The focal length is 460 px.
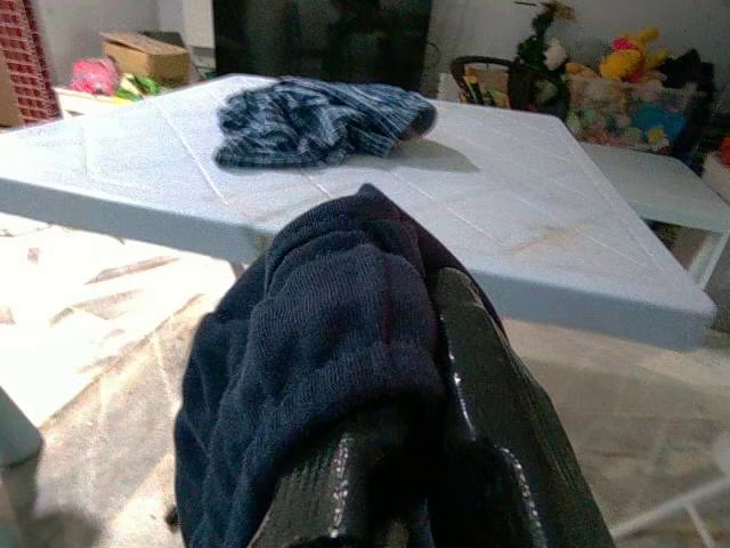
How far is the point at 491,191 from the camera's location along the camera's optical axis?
55.2 centimetres

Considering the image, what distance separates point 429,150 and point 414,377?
0.633 meters

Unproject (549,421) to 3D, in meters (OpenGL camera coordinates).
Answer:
(0.025, -0.020, -0.061)

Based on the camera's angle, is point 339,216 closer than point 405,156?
Yes

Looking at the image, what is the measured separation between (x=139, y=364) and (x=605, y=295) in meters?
1.152

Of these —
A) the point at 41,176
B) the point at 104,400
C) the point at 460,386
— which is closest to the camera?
the point at 460,386

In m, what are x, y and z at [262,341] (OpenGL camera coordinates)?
(-0.015, -0.010, -0.069)

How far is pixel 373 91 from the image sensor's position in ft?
1.961

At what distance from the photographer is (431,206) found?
0.488m

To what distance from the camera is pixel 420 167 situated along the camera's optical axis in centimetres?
59.0

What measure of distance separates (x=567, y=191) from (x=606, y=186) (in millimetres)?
77

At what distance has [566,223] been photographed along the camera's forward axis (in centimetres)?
49.7

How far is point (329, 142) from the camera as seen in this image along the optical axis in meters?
0.545

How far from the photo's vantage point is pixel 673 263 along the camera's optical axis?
0.448 metres

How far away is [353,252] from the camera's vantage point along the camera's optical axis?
0.075m

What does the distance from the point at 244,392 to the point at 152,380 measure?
4.018 feet

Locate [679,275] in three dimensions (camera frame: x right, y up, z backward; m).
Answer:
(0.293, -0.004, -0.427)

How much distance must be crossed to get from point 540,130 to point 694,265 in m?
0.859

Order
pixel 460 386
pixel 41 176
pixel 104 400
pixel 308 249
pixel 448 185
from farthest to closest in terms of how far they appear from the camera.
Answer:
pixel 104 400, pixel 448 185, pixel 41 176, pixel 308 249, pixel 460 386

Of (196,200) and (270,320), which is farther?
(196,200)

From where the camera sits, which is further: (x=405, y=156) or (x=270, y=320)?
(x=405, y=156)

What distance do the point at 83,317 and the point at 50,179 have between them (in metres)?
1.068

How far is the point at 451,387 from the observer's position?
6.2 cm
